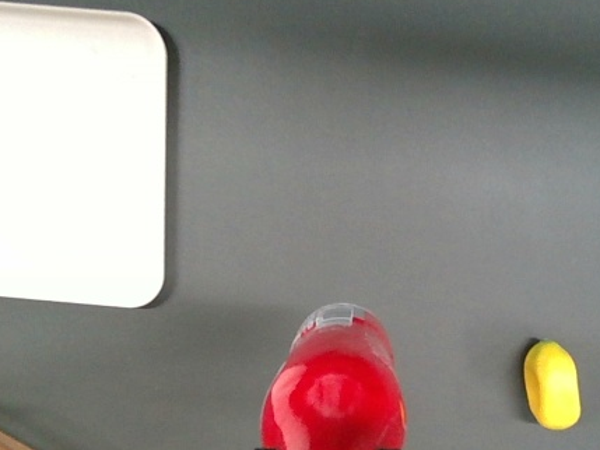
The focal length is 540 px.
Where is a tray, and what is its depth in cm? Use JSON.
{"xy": [27, 148], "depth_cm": 50.3}
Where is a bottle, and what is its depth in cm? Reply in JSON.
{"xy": [330, 404], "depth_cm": 15.4}
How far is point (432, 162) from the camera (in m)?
0.50
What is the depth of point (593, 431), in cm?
55.5
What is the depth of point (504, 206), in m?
0.51
